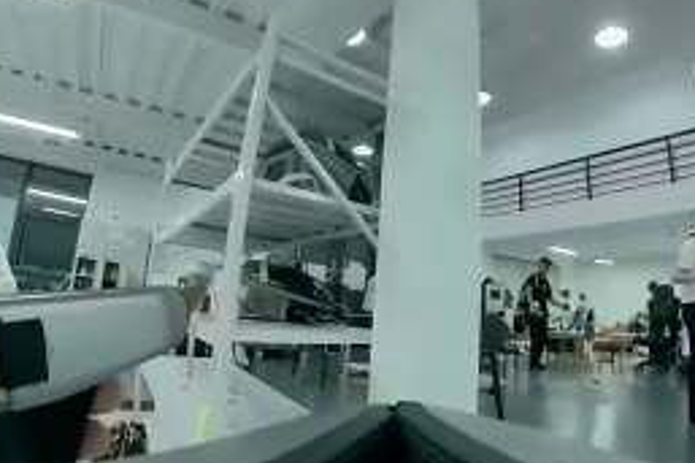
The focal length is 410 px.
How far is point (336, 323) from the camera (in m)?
1.699
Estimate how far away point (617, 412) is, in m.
2.862
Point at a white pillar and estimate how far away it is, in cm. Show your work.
Location: (428, 177)
Opposite edges: (383, 162), (480, 166)
Size in the image = √((480 − 383)² + (166 − 162)²) = 97 px
Actual size ≈ 31.8 cm
Depth = focal length × actual size ÷ size in the image = 410 × 31.8 ÷ 97 = 134.4 cm
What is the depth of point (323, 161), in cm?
136.6
